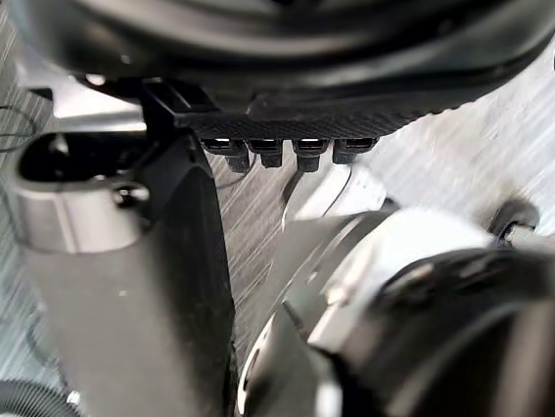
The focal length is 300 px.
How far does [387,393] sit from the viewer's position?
67mm

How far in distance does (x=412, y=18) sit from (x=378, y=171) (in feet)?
2.095

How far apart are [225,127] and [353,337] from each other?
69 millimetres

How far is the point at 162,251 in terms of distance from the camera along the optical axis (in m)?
0.051

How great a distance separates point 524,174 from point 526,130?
8.7cm

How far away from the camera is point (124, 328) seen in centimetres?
5.3

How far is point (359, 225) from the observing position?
0.128 m

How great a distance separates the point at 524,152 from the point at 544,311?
69.5 centimetres

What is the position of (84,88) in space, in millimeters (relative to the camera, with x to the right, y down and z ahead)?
(-32, -20, 50)

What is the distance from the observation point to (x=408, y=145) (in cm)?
62.7

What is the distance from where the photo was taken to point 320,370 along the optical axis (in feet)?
0.261

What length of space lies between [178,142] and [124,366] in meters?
0.044

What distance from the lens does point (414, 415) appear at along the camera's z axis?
6.1 cm

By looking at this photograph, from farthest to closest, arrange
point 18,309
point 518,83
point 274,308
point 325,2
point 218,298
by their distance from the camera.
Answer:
point 18,309, point 518,83, point 274,308, point 218,298, point 325,2

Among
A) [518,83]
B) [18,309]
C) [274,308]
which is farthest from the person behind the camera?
[18,309]

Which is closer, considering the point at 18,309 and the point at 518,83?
the point at 518,83

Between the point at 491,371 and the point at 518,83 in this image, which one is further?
the point at 518,83

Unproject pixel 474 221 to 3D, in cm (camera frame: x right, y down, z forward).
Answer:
(42.3, 2.9, 62.9)

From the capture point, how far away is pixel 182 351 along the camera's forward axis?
0.190 feet

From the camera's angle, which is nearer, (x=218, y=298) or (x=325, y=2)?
(x=325, y=2)

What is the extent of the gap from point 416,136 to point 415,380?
64.1 centimetres

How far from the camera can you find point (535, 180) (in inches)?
23.25

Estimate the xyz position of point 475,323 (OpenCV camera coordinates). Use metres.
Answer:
(0.046, 0.027, 0.067)
